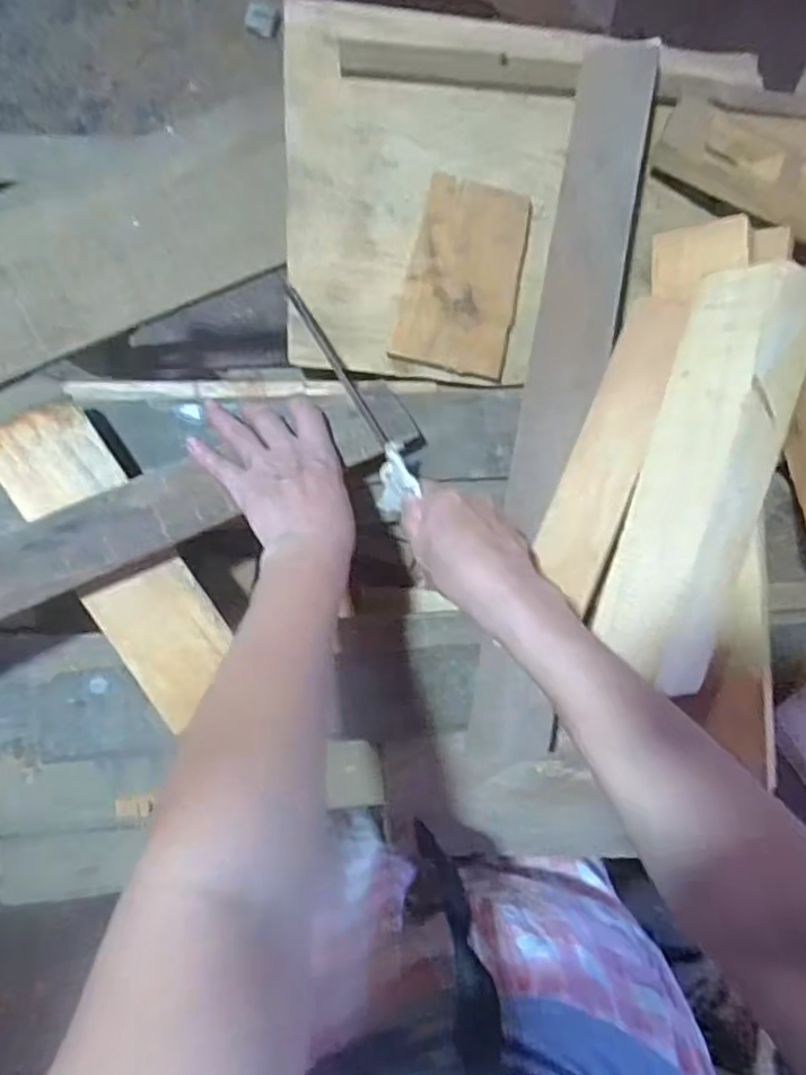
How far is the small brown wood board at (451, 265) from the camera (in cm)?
54.2
